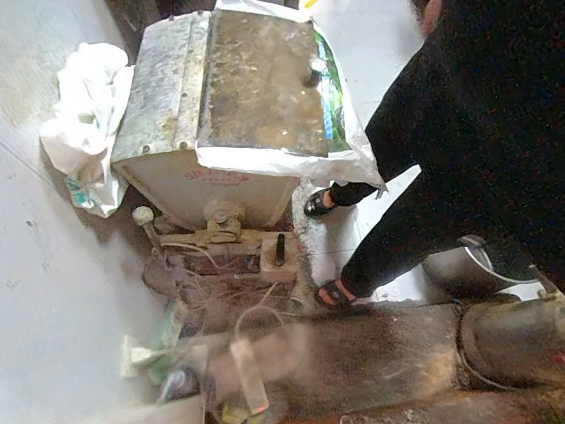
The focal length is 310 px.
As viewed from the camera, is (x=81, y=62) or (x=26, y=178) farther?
(x=81, y=62)

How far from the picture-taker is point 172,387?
653mm

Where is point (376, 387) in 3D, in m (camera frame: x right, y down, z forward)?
(0.287, 0.534, 0.952)

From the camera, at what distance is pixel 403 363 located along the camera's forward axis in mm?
987

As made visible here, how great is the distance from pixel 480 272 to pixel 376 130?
2.436 feet

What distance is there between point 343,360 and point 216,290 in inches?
19.36

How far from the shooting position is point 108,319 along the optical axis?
68.0cm

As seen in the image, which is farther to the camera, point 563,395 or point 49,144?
point 563,395

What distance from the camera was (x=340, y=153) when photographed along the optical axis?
59.8 cm

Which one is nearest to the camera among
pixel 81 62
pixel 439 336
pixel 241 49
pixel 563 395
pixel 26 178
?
pixel 26 178

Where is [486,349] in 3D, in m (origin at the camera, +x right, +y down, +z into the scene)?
(0.619, 0.417, 0.946)

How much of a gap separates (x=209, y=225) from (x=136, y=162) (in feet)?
0.724

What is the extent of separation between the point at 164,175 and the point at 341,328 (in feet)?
2.414

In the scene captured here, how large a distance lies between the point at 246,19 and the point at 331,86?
0.841ft

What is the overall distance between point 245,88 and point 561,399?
1029 mm

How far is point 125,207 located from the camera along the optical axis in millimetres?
696

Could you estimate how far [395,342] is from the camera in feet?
3.318

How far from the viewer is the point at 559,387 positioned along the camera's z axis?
0.781m

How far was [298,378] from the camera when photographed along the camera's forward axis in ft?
3.018

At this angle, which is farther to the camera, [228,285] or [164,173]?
[228,285]

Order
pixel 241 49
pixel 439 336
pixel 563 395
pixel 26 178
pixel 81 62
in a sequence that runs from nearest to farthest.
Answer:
1. pixel 26 178
2. pixel 81 62
3. pixel 241 49
4. pixel 563 395
5. pixel 439 336

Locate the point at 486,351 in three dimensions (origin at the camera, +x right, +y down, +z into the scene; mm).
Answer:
(617, 422, 946)

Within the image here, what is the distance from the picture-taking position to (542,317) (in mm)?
727
